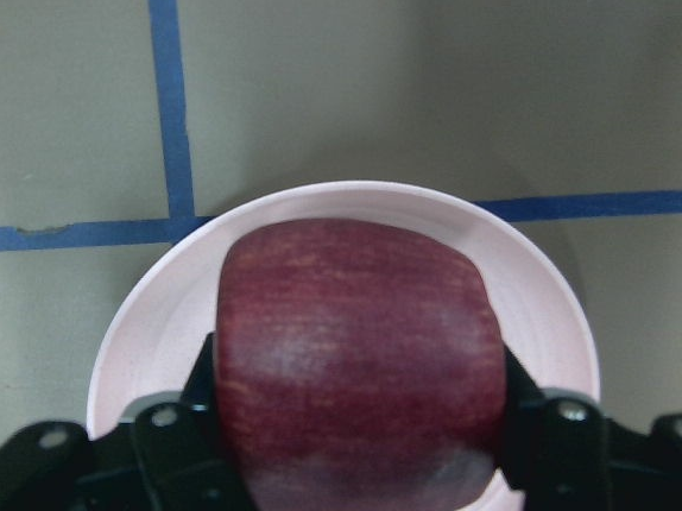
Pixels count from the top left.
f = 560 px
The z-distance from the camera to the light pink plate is 0.213 m.
